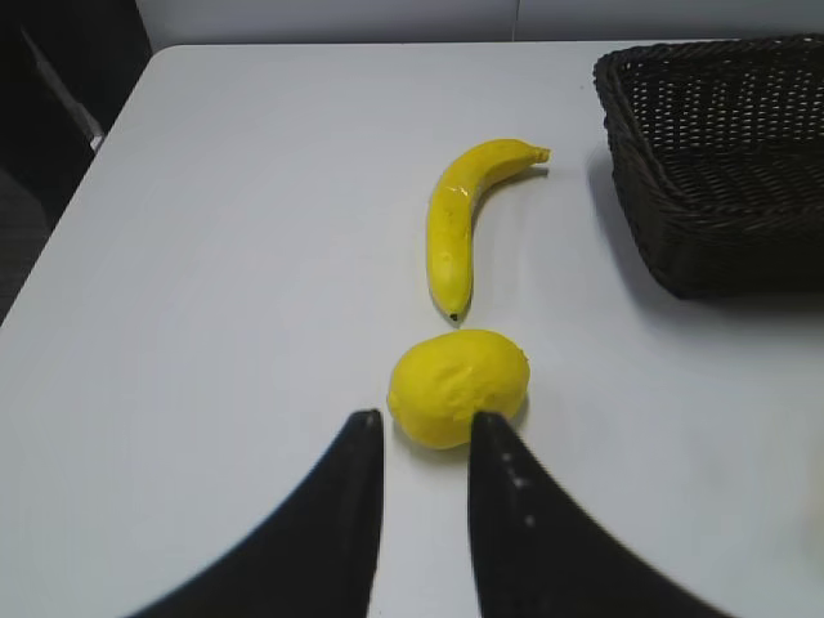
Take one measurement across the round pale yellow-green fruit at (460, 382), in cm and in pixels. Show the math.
Physical span ≈ 8.4 cm
Endpoints: (394, 420), (520, 350)
Span in pixels = √((520 - 394)² + (420 - 350)²) = 144 px
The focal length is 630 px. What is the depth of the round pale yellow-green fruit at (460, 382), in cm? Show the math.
Distance = focal length × physical span / span in pixels = 630 × 8.4 / 144 = 36.8 cm
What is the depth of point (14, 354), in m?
0.44
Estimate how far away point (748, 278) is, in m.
0.41
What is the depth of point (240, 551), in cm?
7.4
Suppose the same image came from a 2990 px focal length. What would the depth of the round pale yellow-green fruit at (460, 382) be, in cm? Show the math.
Distance = focal length × physical span / span in pixels = 2990 × 8.4 / 144 = 174.4 cm
